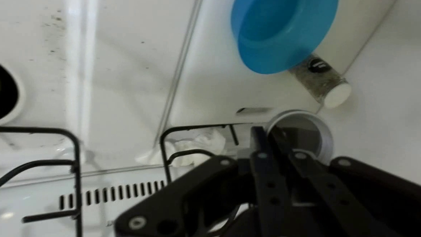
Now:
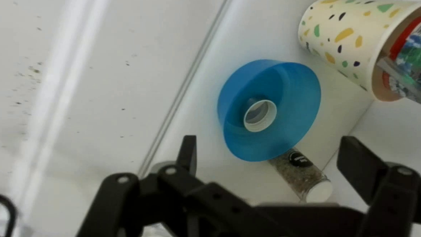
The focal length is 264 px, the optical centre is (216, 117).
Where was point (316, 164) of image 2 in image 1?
[335, 67]
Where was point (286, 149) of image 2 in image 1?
[305, 56]
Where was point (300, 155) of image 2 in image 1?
[319, 60]
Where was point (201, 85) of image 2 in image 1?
[211, 4]
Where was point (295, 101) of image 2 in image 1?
[312, 5]
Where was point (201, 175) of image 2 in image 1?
[225, 92]
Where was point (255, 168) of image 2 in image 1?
[276, 78]
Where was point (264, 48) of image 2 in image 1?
out of view
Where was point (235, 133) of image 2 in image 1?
[252, 48]
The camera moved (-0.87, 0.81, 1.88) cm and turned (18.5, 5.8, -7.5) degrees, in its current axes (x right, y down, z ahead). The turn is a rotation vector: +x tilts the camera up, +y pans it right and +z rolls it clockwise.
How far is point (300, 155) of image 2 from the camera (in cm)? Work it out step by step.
Match in image 1: (319, 60)
Lens distortion: small
Without the rotation = (319, 60) rotated by (-18.5, -5.8, 7.5) degrees = (289, 158)
Parallax in x = 289 − 300 = -11 px
Pixels from centre = 289 − 216 = 73 px
Depth = (focal length × move right − pixels from centre × move ahead) / parallax = (264 × (-0.87) − 73 × 1.88) / (-11) = (-229.68 − 137.24) / (-11) = -366.92 / (-11) = 33.4 cm
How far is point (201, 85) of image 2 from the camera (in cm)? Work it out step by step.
Match in image 1: (211, 4)
Lens distortion: small
Without the rotation = (211, 4) rotated by (-18.5, -5.8, 7.5) degrees = (194, 94)
Parallax in y = 94 − 85 = 9 px, too small to triangulate
Depth ≈ 27.9 cm
